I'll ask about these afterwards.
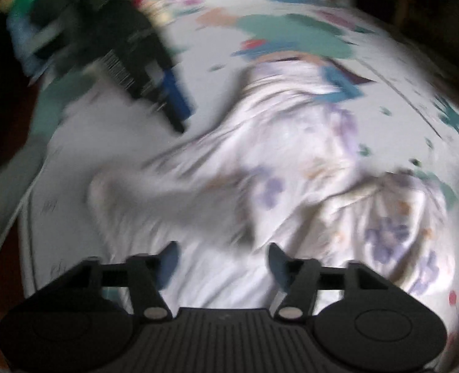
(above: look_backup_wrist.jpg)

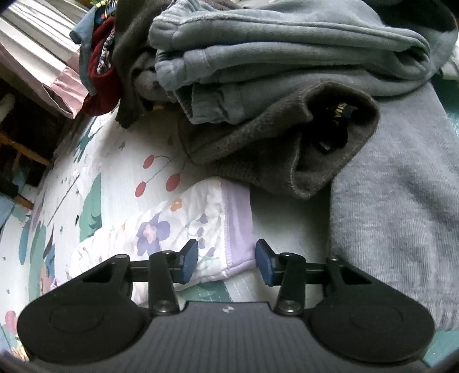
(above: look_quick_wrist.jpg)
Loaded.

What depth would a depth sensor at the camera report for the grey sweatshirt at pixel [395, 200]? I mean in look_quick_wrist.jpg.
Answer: Estimated at 98 mm.
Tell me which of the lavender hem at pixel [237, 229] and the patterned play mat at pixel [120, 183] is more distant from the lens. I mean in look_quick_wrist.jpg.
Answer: That would be the patterned play mat.
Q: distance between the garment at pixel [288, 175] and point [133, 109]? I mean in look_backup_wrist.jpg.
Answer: It comes to 281 mm.
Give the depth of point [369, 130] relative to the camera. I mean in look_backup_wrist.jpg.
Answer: Estimated at 340 mm.
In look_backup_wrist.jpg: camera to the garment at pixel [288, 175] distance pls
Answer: 273 mm or so.
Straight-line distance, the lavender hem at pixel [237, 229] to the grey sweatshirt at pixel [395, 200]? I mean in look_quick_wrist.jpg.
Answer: Roughly 129 mm in a straight line.
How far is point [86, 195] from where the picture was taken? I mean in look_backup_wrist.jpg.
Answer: The depth is 274 mm.
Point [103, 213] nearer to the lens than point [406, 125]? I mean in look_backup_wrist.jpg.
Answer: yes
